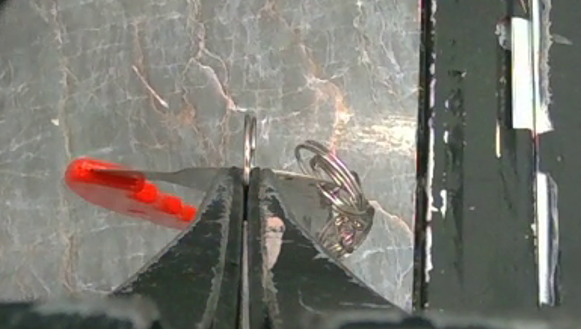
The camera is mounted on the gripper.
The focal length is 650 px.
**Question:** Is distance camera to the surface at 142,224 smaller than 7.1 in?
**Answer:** no

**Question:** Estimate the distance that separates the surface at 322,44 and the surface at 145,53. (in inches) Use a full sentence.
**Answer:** The direct distance between the surface at 322,44 and the surface at 145,53 works out to 4.2 in.

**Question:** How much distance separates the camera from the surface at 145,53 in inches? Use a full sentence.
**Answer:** The surface at 145,53 has a depth from the camera of 15.2 in.

